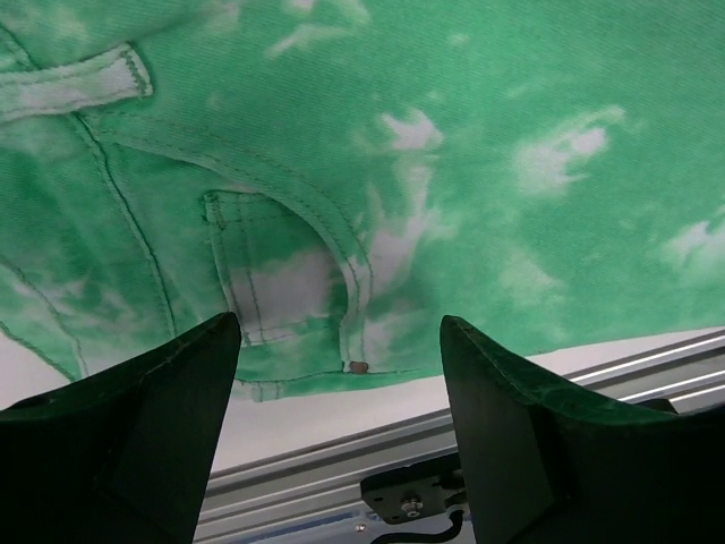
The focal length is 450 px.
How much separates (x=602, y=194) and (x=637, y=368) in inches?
5.56

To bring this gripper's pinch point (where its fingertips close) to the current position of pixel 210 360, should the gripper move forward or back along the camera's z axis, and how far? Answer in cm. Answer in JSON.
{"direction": "back", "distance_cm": 2.7}

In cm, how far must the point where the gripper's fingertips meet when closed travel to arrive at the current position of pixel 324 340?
2.7

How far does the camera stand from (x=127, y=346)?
166mm

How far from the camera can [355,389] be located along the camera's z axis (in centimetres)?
20.0

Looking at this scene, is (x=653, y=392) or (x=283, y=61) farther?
(x=653, y=392)

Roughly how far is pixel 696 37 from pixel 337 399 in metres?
0.187

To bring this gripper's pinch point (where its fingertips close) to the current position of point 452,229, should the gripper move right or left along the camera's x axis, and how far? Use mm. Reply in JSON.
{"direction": "right", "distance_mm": 37}

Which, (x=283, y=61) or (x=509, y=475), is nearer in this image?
(x=509, y=475)

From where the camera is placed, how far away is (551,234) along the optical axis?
146 mm

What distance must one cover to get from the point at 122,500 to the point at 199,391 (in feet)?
0.124

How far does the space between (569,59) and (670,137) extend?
0.045m

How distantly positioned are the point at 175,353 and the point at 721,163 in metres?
0.166

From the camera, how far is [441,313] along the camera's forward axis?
166 mm

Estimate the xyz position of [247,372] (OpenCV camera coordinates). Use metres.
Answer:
(-0.044, 0.040, 0.184)

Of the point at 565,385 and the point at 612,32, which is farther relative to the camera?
the point at 612,32

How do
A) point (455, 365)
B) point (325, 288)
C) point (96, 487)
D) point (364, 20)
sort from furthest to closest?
point (325, 288)
point (455, 365)
point (364, 20)
point (96, 487)

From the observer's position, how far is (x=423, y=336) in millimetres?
174

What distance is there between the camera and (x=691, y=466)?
0.140 ft

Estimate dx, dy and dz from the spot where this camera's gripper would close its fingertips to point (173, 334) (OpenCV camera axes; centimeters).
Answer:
(-6.1, 0.5, 1.5)

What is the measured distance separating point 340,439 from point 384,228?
0.153 metres

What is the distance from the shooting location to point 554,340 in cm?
18.5

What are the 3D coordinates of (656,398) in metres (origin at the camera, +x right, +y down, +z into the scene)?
(0.177, 0.071, 0.257)

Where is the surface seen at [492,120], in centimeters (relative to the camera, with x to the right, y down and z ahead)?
(3.8, -4.2, 12.0)

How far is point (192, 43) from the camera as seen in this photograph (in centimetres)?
10.1

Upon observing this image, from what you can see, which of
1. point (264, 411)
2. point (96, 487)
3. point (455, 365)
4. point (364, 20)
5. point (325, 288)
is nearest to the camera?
point (96, 487)

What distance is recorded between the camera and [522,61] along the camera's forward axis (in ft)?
0.361
